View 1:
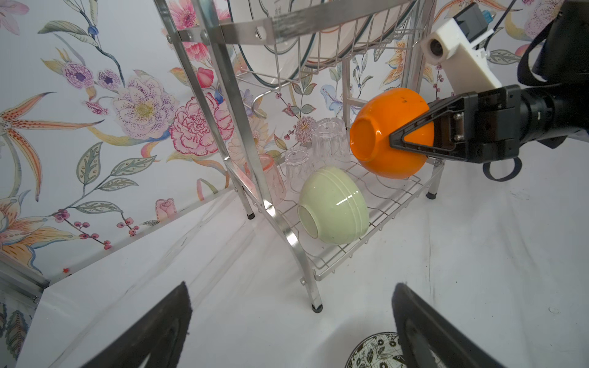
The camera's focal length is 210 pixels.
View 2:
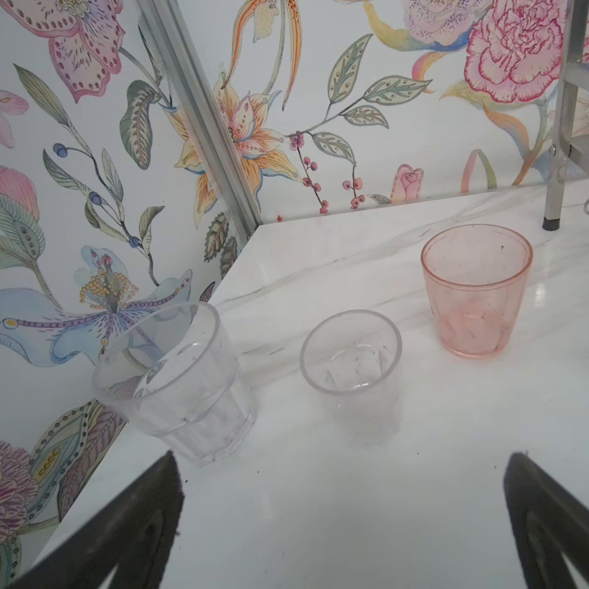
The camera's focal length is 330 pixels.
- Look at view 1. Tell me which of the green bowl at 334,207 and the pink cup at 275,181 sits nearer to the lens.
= green bowl
